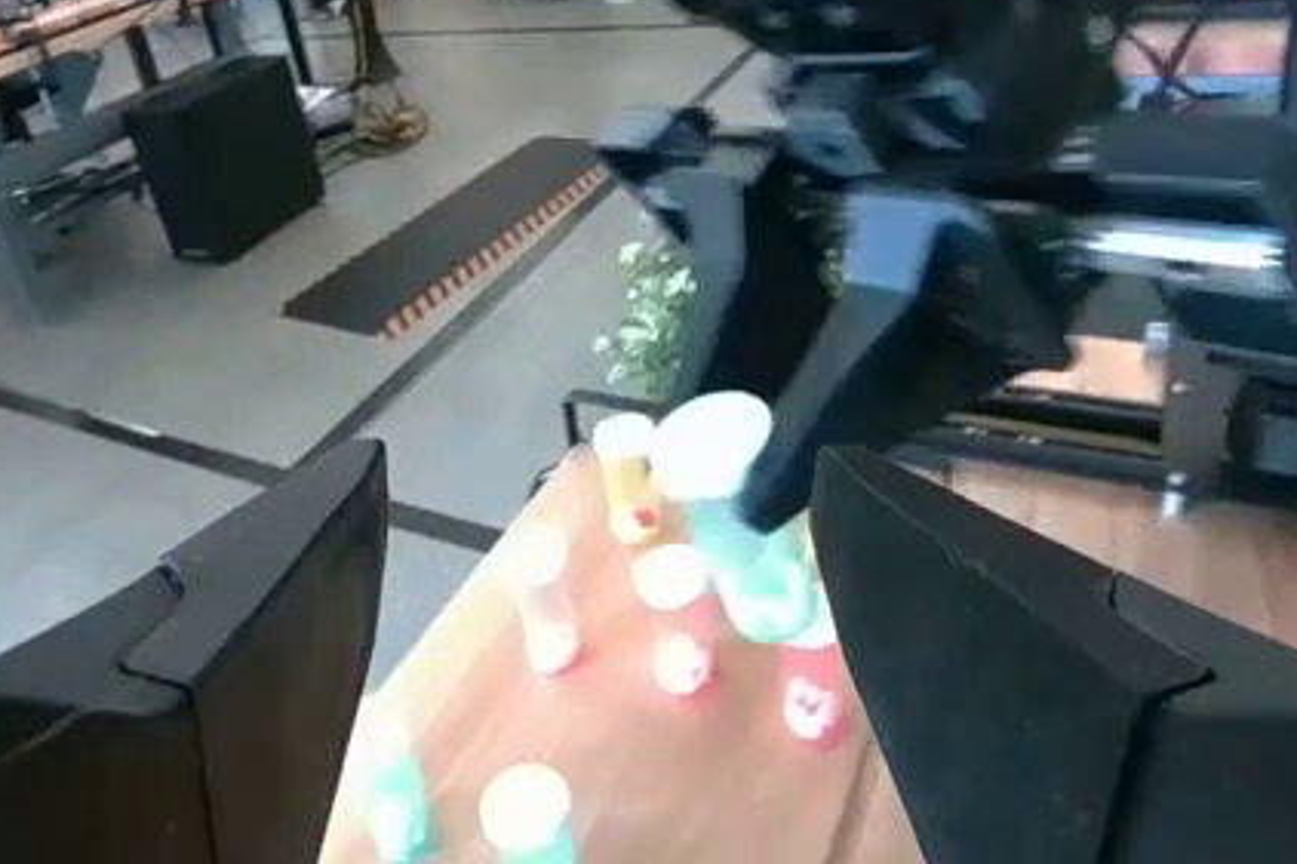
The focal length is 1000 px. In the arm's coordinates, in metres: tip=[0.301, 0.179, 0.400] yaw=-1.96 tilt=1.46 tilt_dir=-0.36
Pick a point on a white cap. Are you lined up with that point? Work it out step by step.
White cap: pixel (711, 438)
Where the gripper would land if it went straight down: below the picture
Offset right in the picture ≈ 0.020 m
Offset up in the picture ≈ 0.109 m
Picture right, in the arm's axes = (cos(yaw), sin(yaw)) = (cos(-1.96), sin(-1.96)) = (-0.379, -0.925)
Picture up, in the arm's axes = (-sin(yaw), cos(yaw)) = (0.925, -0.379)
Move = offset right × picture right + offset up × picture up = 0.020 × (-0.379, -0.925) + 0.109 × (0.925, -0.379) = (0.093, -0.060) m
New position = tip + move = (0.301, 0.179) + (0.093, -0.060) = (0.394, 0.119) m
Distance to move = √(0.093² + (-0.060)²) = 0.111 m
Lined up (within 0.02 m)? 0.111 ≥ 0.02, so no
